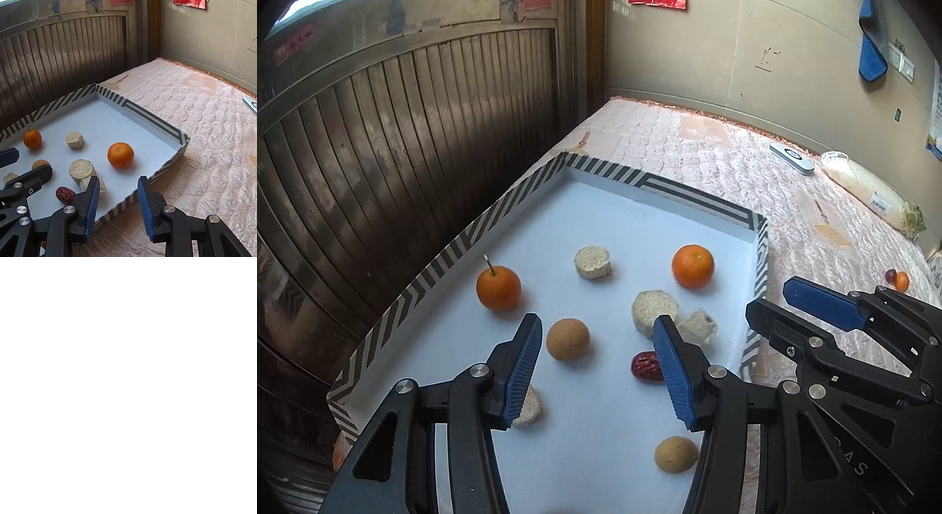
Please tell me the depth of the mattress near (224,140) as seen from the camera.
approximately 9.3 inches

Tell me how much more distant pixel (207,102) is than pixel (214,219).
approximately 10.5 inches

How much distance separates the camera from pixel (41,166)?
approximately 4.6 inches

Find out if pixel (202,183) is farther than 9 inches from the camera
no

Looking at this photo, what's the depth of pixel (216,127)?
approximately 10.3 inches

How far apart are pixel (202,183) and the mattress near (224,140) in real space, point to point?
approximately 4.4 inches

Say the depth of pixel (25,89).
approximately 12.7 inches

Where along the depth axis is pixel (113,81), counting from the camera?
approximately 15.8 inches

